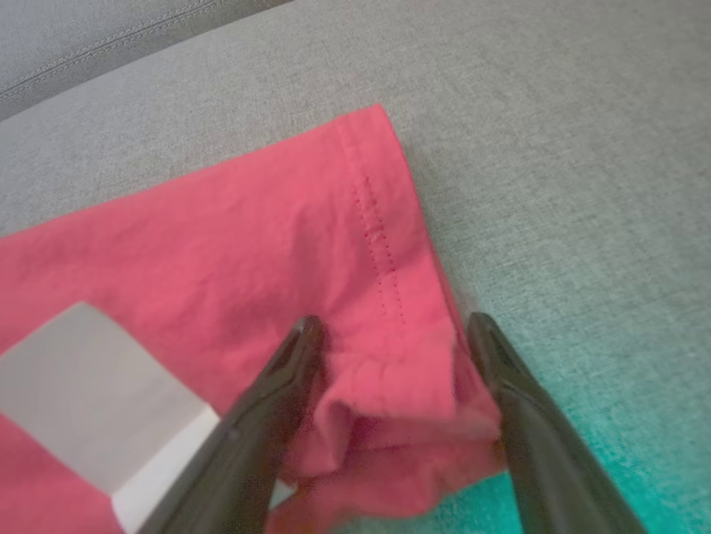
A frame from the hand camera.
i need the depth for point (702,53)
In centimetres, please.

13.4

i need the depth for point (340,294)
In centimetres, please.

10.4

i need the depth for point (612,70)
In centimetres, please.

13.7

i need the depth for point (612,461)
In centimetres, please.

7.4

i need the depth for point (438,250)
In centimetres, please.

11.1

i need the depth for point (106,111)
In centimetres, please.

20.7

